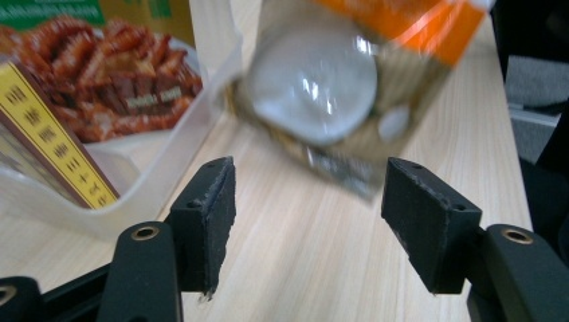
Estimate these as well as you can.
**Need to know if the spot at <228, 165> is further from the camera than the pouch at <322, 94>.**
No

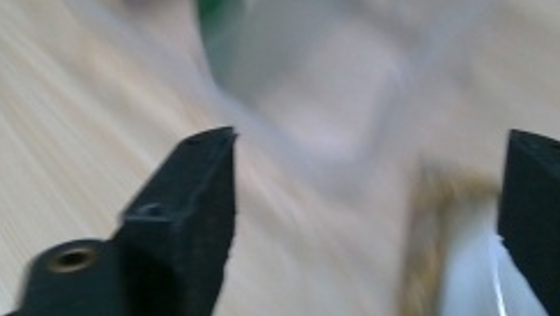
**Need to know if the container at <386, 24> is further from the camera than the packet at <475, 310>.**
Yes

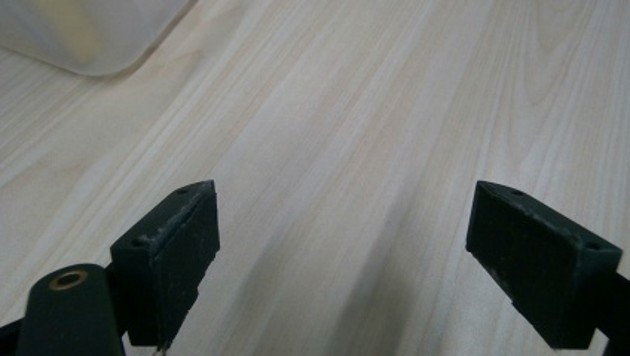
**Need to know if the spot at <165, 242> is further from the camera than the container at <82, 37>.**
No

